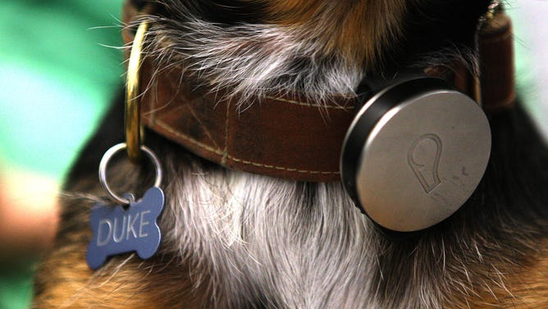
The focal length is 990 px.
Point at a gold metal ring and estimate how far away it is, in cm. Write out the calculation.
Location: (134, 95)
Opposite edges: (131, 161), (143, 21)
Size in the image = √((143 − 131)² + (161 − 21)²) = 141 px
Physical size ≈ 4.0 cm
Depth = focal length × physical size / size in the image = 990 × 4.0 / 141 = 28.1 cm
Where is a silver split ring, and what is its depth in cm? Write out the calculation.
Location: (106, 163)
Opposite edges: (99, 178), (158, 160)
Size in the image = √((158 − 99)² + (178 − 160)²) = 62 px
Physical size ≈ 1.8 cm
Depth = focal length × physical size / size in the image = 990 × 1.8 / 62 = 28.7 cm
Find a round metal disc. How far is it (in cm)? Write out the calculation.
Location: (422, 160)
Opposite edges: (373, 219), (473, 101)
Size in the image = √((473 − 373)² + (219 − 101)²) = 155 px
Physical size ≈ 4.1 cm
Depth = focal length × physical size / size in the image = 990 × 4.1 / 155 = 26.2 cm
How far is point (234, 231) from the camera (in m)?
0.293
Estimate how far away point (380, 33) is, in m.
0.277
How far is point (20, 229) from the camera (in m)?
0.400
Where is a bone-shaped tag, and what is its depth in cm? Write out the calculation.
Location: (125, 228)
Opposite edges: (85, 256), (163, 205)
Size in the image = √((163 − 85)² + (256 − 205)²) = 93 px
Physical size ≈ 2.7 cm
Depth = focal length × physical size / size in the image = 990 × 2.7 / 93 = 28.7 cm
